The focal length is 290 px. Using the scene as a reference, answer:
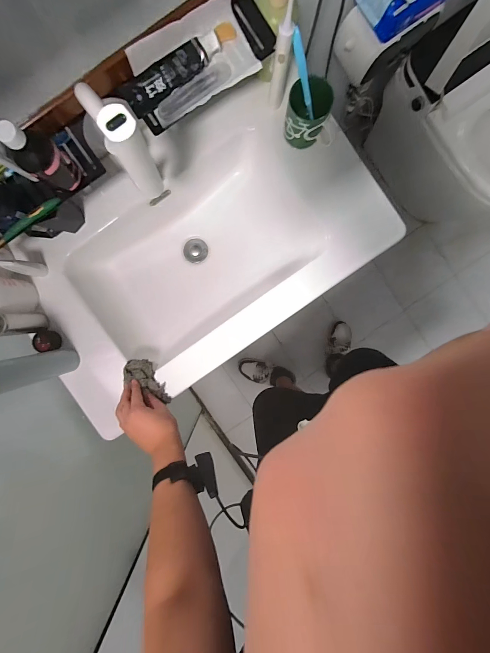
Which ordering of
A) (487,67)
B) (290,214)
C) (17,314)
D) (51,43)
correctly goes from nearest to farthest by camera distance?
(51,43), (17,314), (290,214), (487,67)

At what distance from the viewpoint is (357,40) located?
0.675 metres

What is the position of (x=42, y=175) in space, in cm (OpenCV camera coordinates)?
(-29.4, -22.0, 42.0)

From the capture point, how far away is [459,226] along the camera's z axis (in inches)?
55.51

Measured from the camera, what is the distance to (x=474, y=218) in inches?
53.97

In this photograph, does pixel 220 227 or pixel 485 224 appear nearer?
pixel 220 227

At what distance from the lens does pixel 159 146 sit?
61.2cm

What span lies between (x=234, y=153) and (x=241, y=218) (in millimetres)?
144

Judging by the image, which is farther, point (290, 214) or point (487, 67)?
point (487, 67)

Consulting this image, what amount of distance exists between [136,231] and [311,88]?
1.513 feet

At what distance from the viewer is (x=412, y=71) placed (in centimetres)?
92.1

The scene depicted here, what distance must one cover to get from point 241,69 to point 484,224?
144.1 cm

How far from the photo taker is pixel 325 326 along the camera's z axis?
1.367m

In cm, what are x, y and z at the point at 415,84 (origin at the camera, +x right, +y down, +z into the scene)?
(55.1, -78.4, 93.7)

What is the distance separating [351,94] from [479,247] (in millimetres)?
961

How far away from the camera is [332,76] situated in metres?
0.941

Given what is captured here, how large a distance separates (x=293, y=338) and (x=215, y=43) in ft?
3.590

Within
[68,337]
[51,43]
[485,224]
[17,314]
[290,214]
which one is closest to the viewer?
[51,43]

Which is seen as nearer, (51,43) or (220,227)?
(51,43)

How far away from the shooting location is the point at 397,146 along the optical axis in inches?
44.31

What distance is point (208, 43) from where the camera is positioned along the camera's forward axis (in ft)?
1.496

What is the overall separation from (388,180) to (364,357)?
2.856 ft

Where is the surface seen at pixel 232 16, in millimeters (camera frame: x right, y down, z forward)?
(-21, -510, 475)
